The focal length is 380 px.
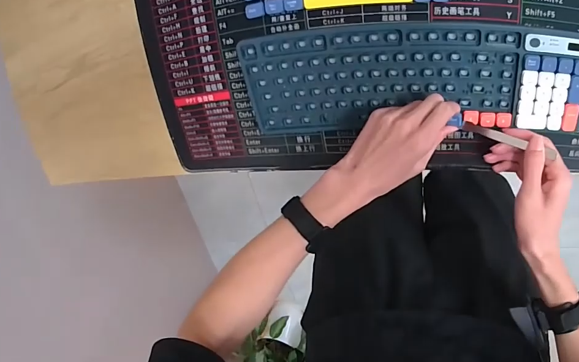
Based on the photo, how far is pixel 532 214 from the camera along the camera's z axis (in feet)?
1.019

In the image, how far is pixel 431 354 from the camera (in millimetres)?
366

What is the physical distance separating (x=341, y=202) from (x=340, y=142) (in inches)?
4.42

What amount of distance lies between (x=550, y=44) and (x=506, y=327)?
358 mm

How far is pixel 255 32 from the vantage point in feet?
1.391

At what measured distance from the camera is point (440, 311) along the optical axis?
0.423m

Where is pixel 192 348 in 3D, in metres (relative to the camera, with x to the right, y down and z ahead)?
(-0.107, 0.158, 0.343)

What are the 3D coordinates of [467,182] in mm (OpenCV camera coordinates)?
(323, -2, 632)

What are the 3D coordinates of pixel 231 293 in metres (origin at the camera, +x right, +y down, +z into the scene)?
(-0.064, 0.111, 0.372)

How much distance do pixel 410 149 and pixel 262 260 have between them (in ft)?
0.621

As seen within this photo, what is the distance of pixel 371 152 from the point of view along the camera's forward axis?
38.1cm

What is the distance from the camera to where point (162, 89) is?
1.692ft

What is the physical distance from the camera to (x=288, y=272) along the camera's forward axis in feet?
1.274

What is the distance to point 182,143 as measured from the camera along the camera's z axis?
1.857 feet

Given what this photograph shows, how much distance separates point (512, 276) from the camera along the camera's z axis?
0.448 m
